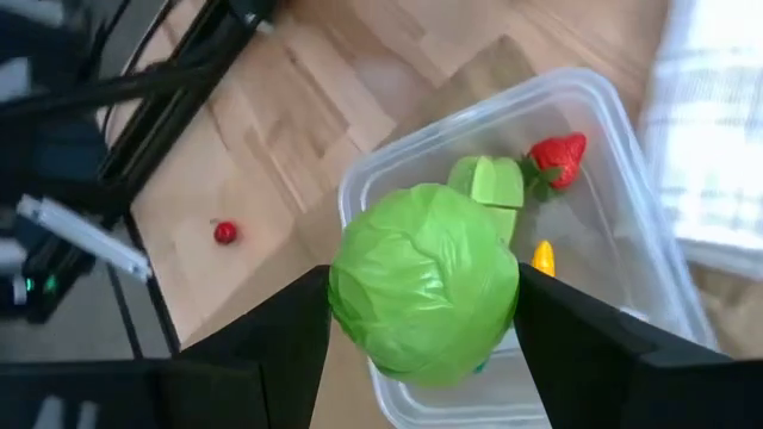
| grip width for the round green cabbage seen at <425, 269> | 1.8 inches |
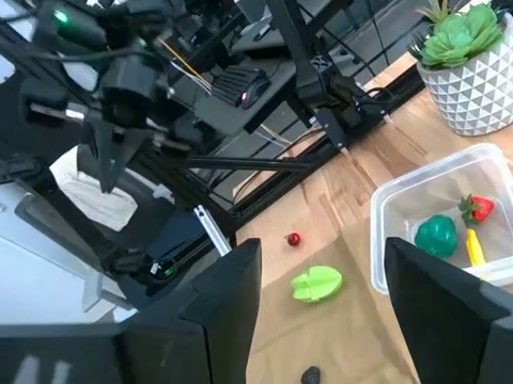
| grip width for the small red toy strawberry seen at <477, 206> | 1.4 inches |
